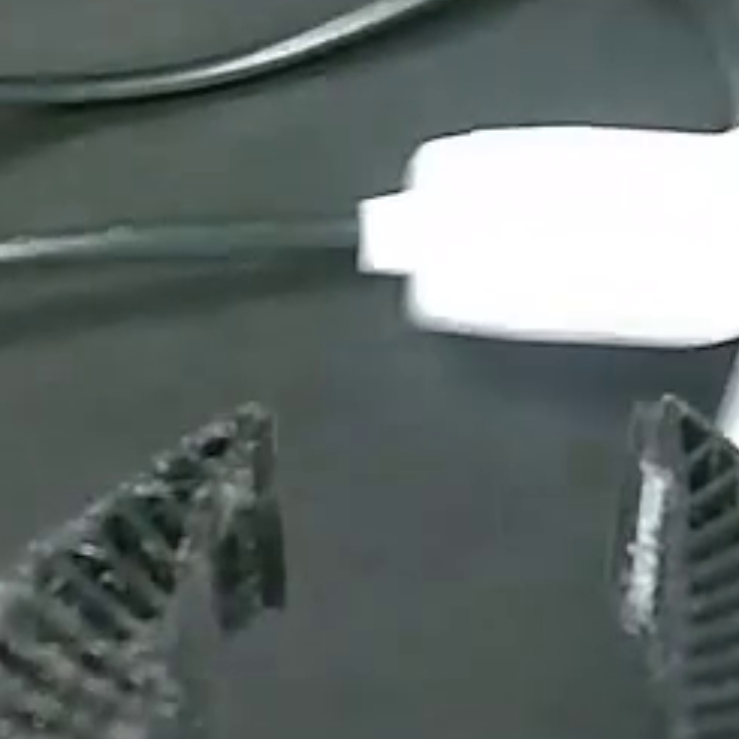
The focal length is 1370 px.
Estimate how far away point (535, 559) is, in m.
0.206
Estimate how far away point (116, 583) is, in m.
0.105
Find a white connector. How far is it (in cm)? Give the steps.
Position in the image: (580, 236)
Opposite edges: (580, 128), (588, 342)
Apparent size = sqrt((588 - 580)^2 + (342 - 128)^2) = 214 px
Actual size: about 3.2 cm
Distance from the camera = focal length * actual size / apparent size = 1370 * 3.2 / 214 = 20.5 cm
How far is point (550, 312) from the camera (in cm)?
19.9
